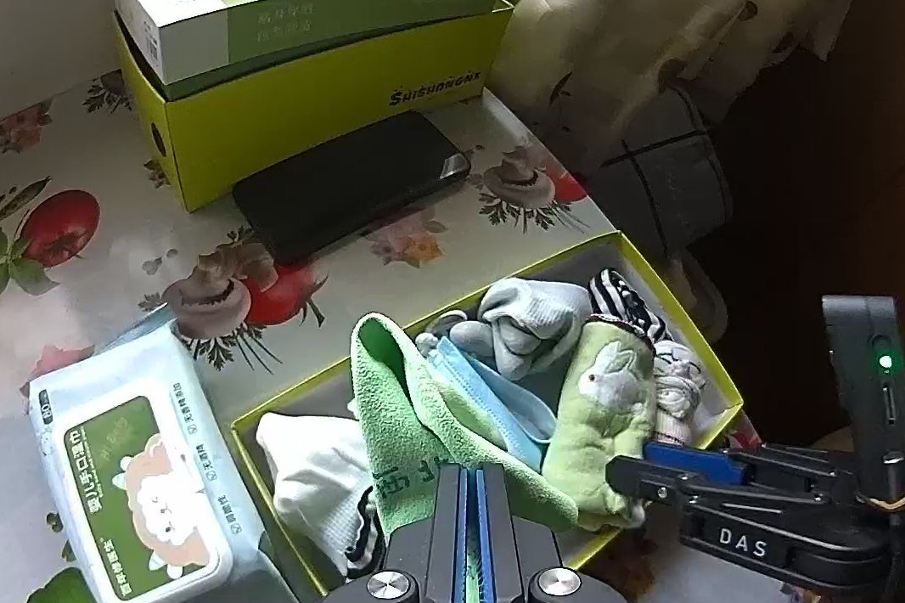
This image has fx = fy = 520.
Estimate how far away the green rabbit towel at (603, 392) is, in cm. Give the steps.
True size ≈ 11.5 cm
Edge pixels: (588, 529), (612, 319)
Apparent size = √((612 − 588)² + (529 − 319)²) = 211 px
Depth = focal length × true size / apparent size = 520 × 11.5 / 211 = 28.3 cm
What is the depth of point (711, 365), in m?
0.336
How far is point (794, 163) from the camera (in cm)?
76.7
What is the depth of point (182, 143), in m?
0.260
